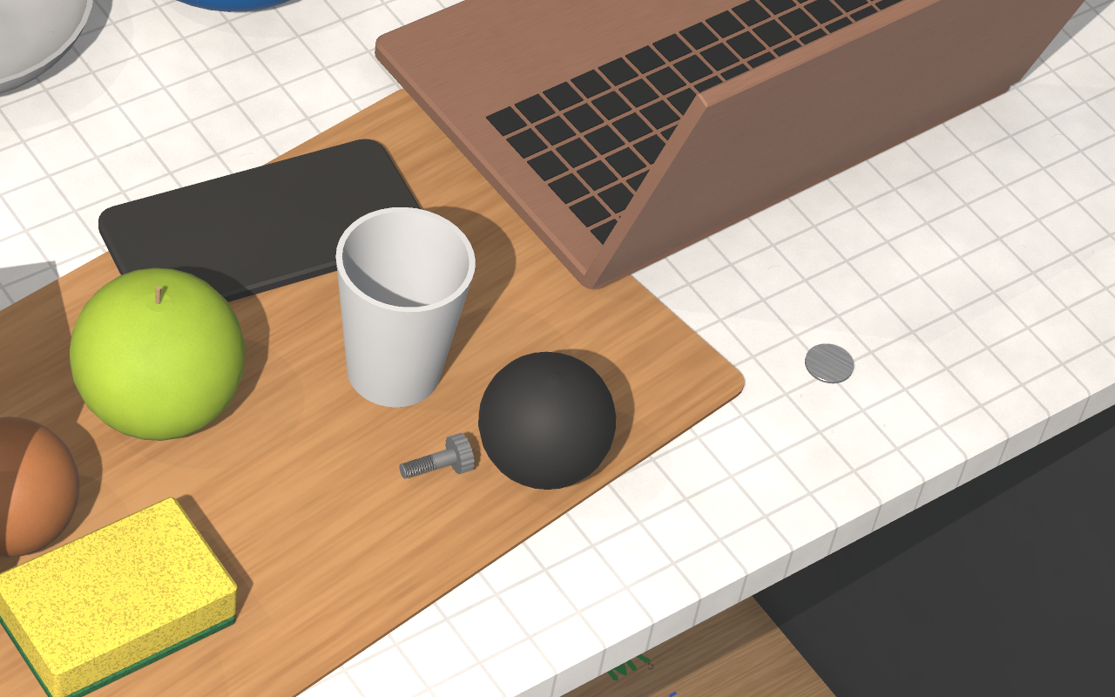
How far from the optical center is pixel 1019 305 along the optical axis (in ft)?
4.894

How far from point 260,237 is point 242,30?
16.4 centimetres

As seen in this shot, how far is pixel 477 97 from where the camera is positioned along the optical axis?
1524 mm

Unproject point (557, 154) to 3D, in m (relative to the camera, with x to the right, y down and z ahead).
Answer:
(0.000, -0.104, 1.503)

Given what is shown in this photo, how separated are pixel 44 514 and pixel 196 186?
0.820 ft

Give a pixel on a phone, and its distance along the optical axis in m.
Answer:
(257, 219), 1.454 m

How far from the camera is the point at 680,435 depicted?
1.409 metres

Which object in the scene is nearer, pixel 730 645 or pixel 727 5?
pixel 727 5

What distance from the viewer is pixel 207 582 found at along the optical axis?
128.1cm

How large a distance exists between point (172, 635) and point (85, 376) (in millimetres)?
135

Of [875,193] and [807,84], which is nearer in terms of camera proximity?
[807,84]

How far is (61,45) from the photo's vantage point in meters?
1.506

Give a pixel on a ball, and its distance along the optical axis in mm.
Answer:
(547, 420), 1326 mm

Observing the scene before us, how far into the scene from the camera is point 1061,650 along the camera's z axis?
207.4 centimetres

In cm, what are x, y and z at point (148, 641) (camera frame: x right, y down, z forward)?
(-18.5, 13.2, 126.8)

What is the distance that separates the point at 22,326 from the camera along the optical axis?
140.2 cm

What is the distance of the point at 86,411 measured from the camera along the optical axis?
54.04 inches

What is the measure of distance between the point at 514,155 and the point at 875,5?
0.820 ft

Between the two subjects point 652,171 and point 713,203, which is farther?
point 713,203
